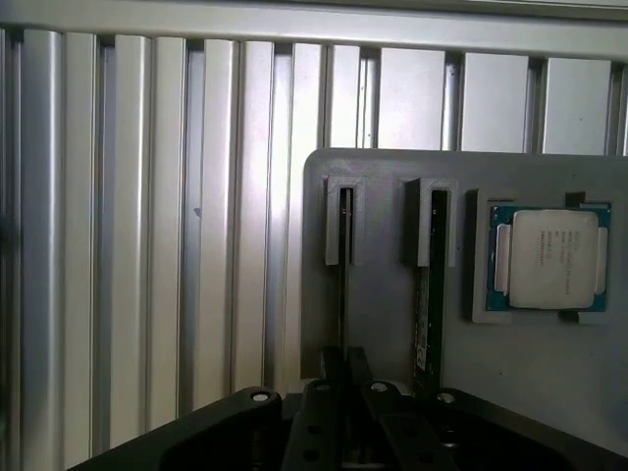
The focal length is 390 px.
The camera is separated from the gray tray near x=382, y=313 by 174 mm.
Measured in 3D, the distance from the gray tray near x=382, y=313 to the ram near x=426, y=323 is 22 mm.
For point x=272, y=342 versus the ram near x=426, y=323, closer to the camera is the ram near x=426, y=323.
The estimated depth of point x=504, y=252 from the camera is 162 mm.
